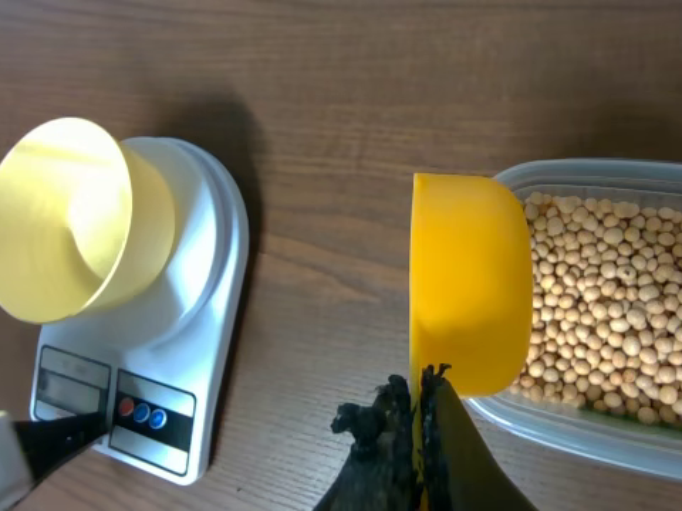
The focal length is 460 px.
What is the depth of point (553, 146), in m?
0.267
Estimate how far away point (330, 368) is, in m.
0.290
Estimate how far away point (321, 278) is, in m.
0.299
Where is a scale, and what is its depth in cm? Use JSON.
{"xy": [130, 362], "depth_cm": 30.7}
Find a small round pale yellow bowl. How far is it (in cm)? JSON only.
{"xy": [76, 234], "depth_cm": 31.2}
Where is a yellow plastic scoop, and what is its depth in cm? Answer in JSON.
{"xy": [471, 274], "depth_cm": 11.9}
